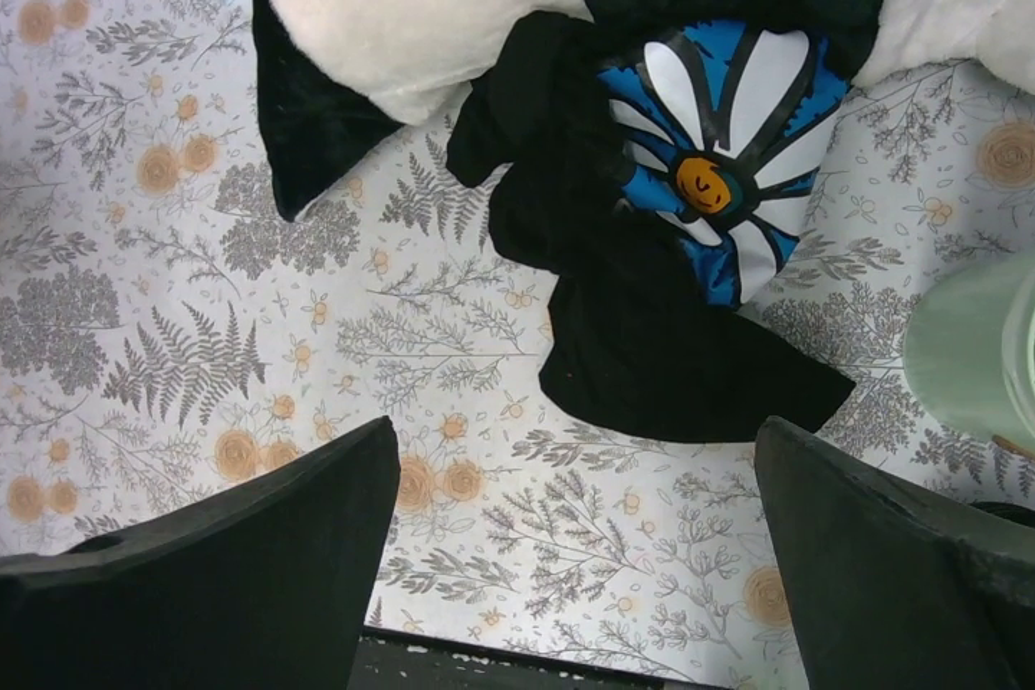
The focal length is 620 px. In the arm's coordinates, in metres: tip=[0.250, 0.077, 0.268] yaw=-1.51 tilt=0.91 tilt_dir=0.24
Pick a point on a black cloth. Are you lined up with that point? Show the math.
Black cloth: at (640, 345)
Where the gripper would land if lowered straight down: (668, 387)
Error right in the image: about -0.015 m
Error up in the image: about 0.025 m
Image right, in the arm's axes = (cos(yaw), sin(yaw)) = (cos(-1.51), sin(-1.51)) = (0.061, -0.998)
Image up, in the arm's axes = (-sin(yaw), cos(yaw)) = (0.998, 0.061)
Move = error right * image right + error up * image up = -0.015 * (0.061, -0.998) + 0.025 * (0.998, 0.061) = (0.024, 0.016) m
Target = tip + move = (0.250, 0.077) + (0.024, 0.016) = (0.274, 0.093) m
Length of the move = sqrt(0.024^2 + 0.016^2) = 0.029 m
Lined up (within 0.02 m)? 0.029 >= 0.02, so no
